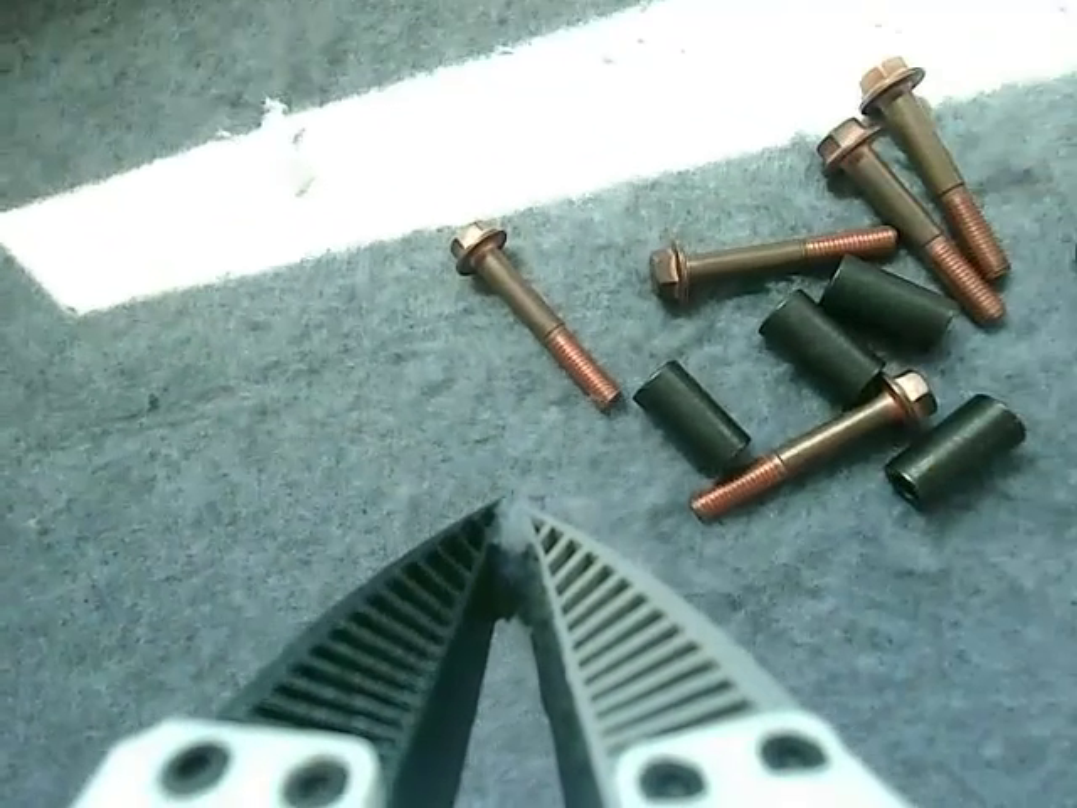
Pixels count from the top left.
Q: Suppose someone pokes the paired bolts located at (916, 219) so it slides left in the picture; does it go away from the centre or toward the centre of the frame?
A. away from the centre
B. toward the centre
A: B. toward the centre
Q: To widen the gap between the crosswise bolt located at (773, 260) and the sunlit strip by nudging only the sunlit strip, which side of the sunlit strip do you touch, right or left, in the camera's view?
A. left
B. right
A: B. right
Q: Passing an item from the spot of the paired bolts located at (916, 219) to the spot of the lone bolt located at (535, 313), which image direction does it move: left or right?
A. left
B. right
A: A. left
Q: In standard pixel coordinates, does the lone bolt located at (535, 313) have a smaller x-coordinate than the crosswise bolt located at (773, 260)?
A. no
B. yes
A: B. yes
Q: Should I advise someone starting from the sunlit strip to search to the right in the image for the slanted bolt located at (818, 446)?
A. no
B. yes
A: B. yes
